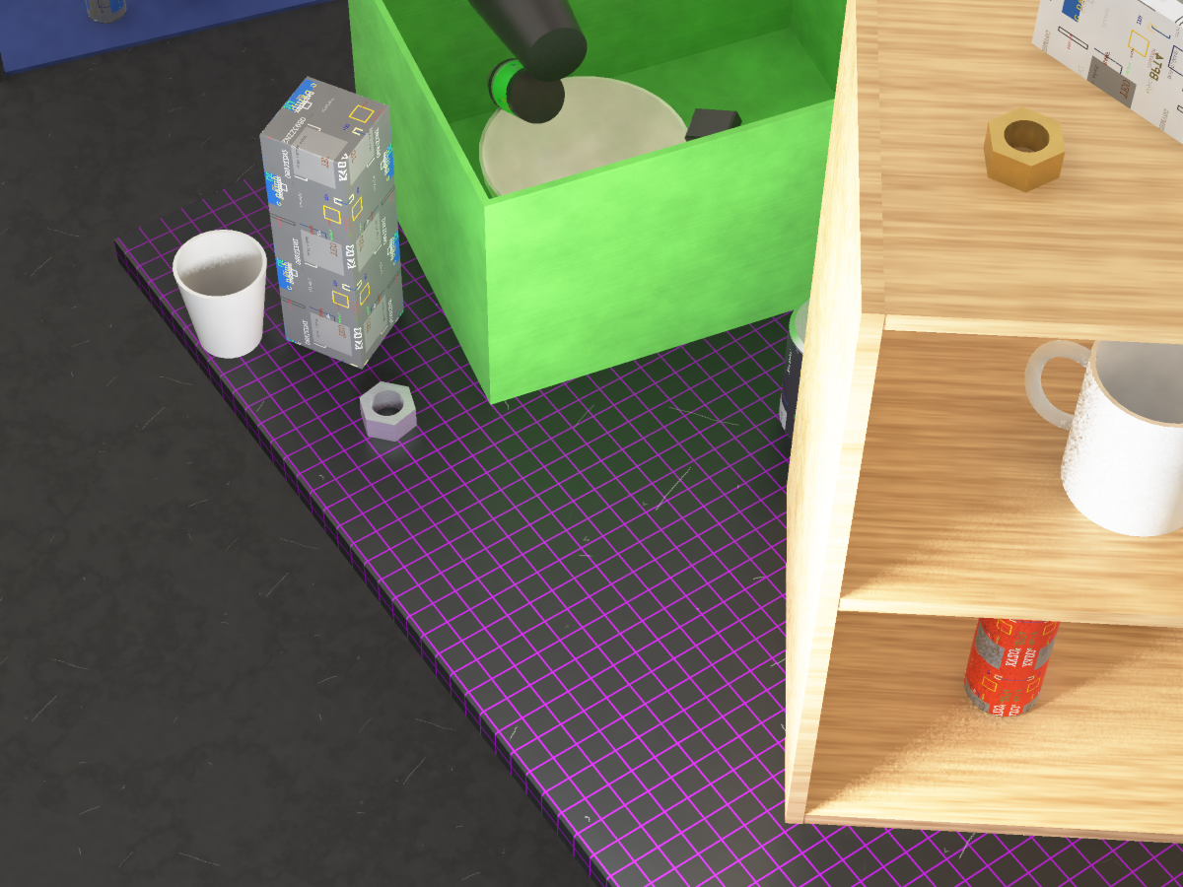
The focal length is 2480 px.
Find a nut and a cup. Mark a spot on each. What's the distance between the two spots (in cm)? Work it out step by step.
Nut: pixel (384, 400), depth ≈ 189.7 cm
Cup: pixel (223, 290), depth ≈ 194.3 cm
Gap across the image ≈ 15.7 cm
Depth gap = 194.3 - 189.7 = 4.6 cm
Distance = sqrt(gap across the image^2 + depth gap^2) = sqrt(15.7^2 + 4.6^2) = 16.4 cm
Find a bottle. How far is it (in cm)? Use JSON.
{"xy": [524, 93], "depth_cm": 190.6}
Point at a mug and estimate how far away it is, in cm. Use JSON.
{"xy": [1116, 443], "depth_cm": 145.0}
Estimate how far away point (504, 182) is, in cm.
201.5
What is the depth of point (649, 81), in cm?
212.4
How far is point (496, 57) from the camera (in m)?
2.054
